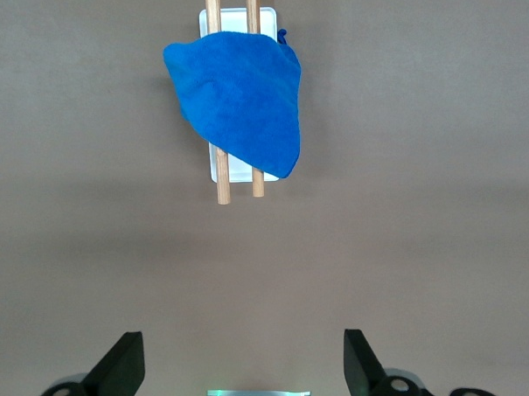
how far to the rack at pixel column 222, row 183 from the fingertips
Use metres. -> 0.255m
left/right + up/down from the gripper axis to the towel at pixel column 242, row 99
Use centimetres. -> 1.6cm to the left / 16.1cm up
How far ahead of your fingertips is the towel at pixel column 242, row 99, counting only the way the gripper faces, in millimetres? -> 213mm
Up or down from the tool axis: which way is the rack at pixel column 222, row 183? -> up
